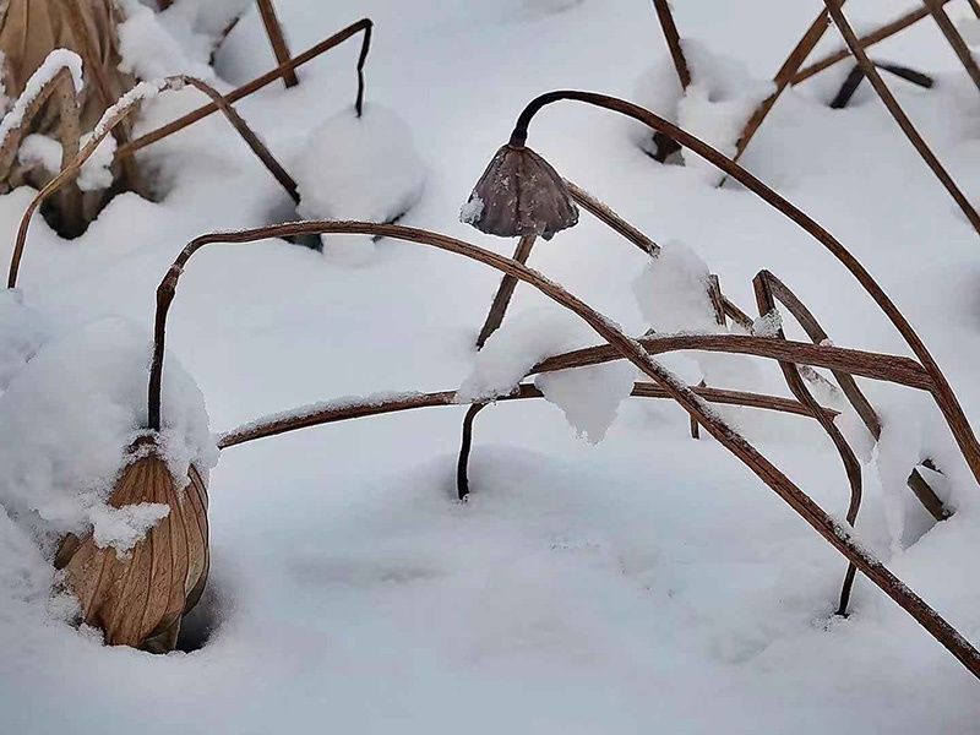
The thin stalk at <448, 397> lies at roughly 1.4 meters from the camera.
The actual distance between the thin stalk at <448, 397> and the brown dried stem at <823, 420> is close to 0.3 meters.
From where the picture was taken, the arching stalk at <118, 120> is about 1.6 meters away.
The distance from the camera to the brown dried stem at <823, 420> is 1.3 meters.
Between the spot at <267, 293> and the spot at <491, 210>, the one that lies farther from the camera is the spot at <267, 293>.
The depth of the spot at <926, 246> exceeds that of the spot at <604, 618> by 0.6 meters.
